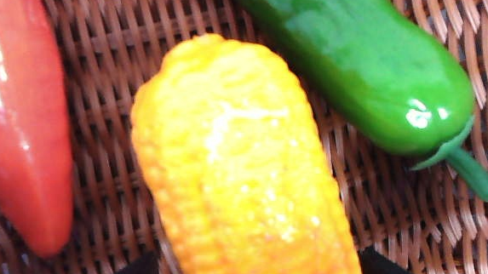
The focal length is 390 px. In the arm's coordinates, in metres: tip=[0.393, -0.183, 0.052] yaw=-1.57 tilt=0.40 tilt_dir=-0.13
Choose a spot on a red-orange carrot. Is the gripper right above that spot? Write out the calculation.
Red-orange carrot: pixel (20, 116)
Spot straight below the gripper: (264, 260)
Offset right in the picture: about -0.067 m
Offset up in the picture: about 0.043 m
Picture right, in the arm's axes = (cos(yaw), sin(yaw)) = (cos(-1.57), sin(-1.57)) = (0.001, -1.000)
Picture up, in the arm's axes = (-sin(yaw), cos(yaw)) = (1.000, 0.001)
Move = offset right * picture right + offset up * picture up = -0.067 * (0.001, -1.000) + 0.043 * (1.000, 0.001) = (0.043, 0.067) m
Target = tip + move = (0.393, -0.183) + (0.043, 0.067) = (0.436, -0.116) m
Distance to move = sqrt(0.043^2 + 0.067^2) = 0.080 m
Lined up (within 0.02 m)? 0.080 >= 0.02, so no
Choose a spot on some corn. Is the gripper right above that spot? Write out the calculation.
Corn: pixel (246, 208)
Spot straight below the gripper: (264, 260)
Offset right in the picture: about -0.006 m
Offset up in the picture: about 0.019 m
Picture right, in the arm's axes = (cos(yaw), sin(yaw)) = (cos(-1.57), sin(-1.57)) = (0.001, -1.000)
Picture up, in the arm's axes = (-sin(yaw), cos(yaw)) = (1.000, 0.001)
Move = offset right * picture right + offset up * picture up = -0.006 * (0.001, -1.000) + 0.019 * (1.000, 0.001) = (0.019, 0.006) m
Target = tip + move = (0.393, -0.183) + (0.019, 0.006) = (0.412, -0.177) m
Distance to move = sqrt(0.019^2 + 0.006^2) = 0.01992 m
Lined up (within 0.02 m)? 0.01992 < 0.02, so yes
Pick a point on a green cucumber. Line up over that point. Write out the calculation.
Green cucumber: pixel (358, 56)
Spot straight below the gripper: (264, 260)
Offset right in the picture: about 0.025 m
Offset up in the picture: about 0.059 m
Picture right, in the arm's axes = (cos(yaw), sin(yaw)) = (cos(-1.57), sin(-1.57)) = (0.001, -1.000)
Picture up, in the arm's axes = (-sin(yaw), cos(yaw)) = (1.000, 0.001)
Move = offset right * picture right + offset up * picture up = 0.025 * (0.001, -1.000) + 0.059 * (1.000, 0.001) = (0.059, -0.025) m
Target = tip + move = (0.393, -0.183) + (0.059, -0.025) = (0.452, -0.208) m
Distance to move = sqrt(0.059^2 + (-0.025)^2) = 0.064 m
Lined up before the move (within 0.02 m)? 0.064 >= 0.02, so no
